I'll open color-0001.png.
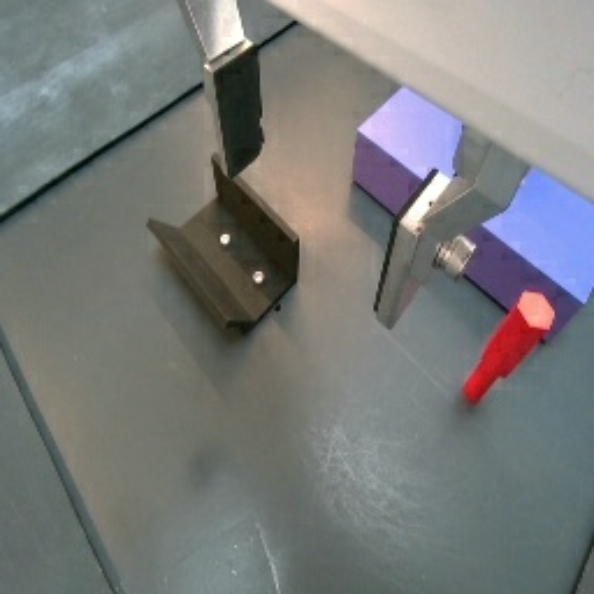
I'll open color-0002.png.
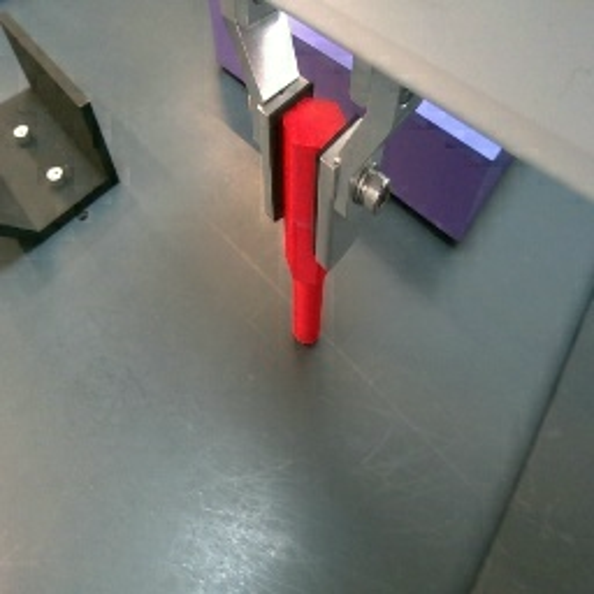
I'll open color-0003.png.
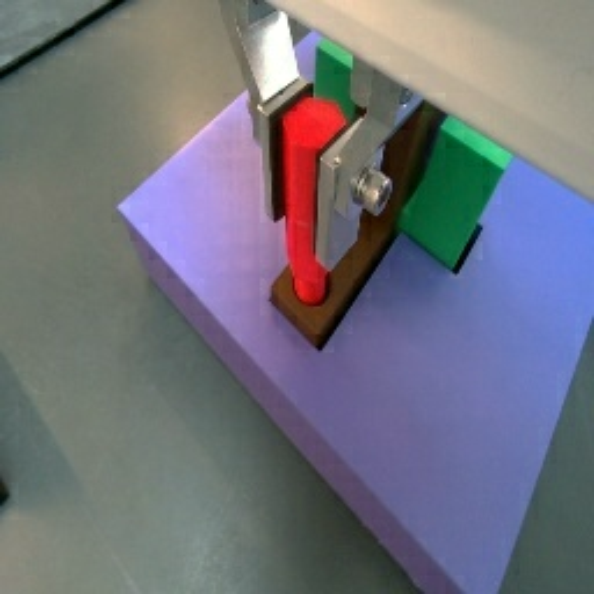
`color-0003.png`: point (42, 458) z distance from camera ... 8.0 in
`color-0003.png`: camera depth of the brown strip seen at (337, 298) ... 6.9 in
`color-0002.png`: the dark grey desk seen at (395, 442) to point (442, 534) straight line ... 1.4 in
